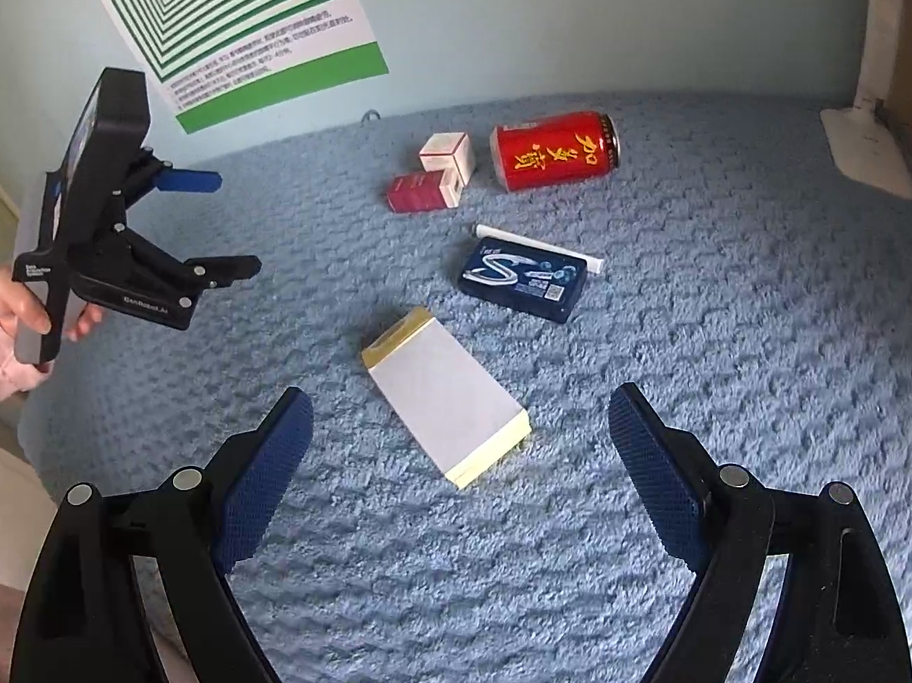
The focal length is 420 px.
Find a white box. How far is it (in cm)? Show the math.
Pixel: (448, 149)
Edges: (426, 143), (474, 163)
Size in the image = sqrt((474 - 426)^2 + (163 - 143)^2) = 52 px
True size ≈ 5.4 cm
Depth = focal length * true size / size in the image = 420 * 5.4 / 52 = 43.6 cm
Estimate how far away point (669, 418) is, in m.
0.233
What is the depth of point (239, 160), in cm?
66.9
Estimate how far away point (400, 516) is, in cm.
24.3
